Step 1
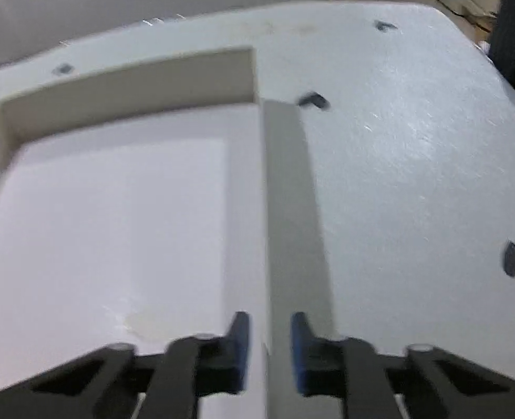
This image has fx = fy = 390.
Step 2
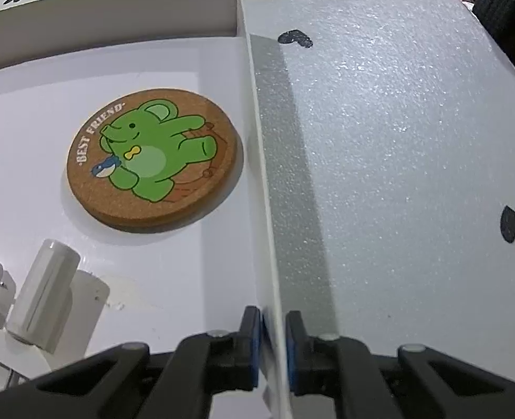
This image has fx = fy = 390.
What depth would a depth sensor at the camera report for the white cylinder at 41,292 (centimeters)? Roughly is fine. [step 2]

15

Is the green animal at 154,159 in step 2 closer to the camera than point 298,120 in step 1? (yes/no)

Yes.

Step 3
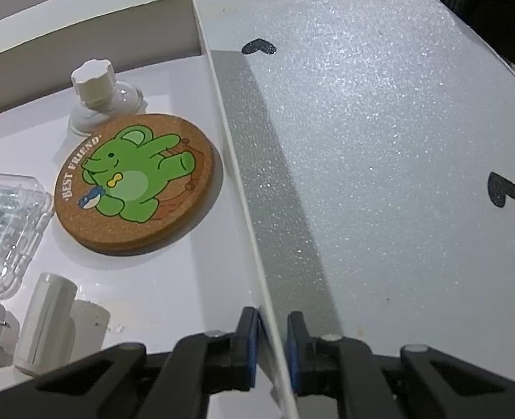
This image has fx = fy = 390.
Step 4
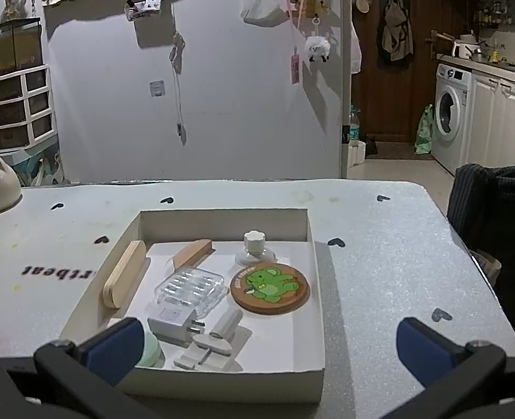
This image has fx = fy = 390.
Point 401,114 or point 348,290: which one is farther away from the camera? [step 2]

point 401,114

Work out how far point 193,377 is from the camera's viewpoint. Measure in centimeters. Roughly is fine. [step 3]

7

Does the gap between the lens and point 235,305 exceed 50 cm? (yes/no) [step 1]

No.

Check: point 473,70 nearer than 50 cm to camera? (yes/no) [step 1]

Yes.

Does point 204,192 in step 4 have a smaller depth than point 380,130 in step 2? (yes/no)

No.

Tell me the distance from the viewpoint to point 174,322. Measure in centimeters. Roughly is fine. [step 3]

17

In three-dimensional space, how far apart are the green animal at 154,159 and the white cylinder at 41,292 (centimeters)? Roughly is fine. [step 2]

9

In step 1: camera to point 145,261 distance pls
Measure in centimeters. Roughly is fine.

24

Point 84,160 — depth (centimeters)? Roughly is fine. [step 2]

21

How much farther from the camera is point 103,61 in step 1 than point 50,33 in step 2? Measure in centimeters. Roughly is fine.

19

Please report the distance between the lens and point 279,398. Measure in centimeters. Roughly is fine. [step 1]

18

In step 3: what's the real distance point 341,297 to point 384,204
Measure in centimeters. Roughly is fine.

6

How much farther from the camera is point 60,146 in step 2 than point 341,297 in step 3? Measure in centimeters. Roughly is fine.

5

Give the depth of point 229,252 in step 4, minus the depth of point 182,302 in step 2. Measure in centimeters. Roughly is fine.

42

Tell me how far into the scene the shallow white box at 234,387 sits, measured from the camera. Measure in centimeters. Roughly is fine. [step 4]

33

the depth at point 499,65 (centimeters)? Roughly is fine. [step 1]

37

